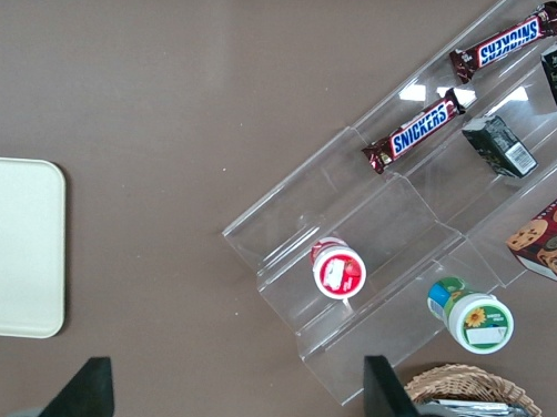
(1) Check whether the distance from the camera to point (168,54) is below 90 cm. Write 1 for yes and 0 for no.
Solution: 1
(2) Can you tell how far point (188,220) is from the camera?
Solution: 60.3 cm.
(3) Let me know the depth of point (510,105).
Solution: 57.5 cm.
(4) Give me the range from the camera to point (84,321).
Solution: 62.2 cm.
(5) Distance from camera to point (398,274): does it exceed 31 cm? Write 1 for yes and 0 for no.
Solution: 1
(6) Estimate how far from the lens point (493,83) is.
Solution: 57.2 cm.
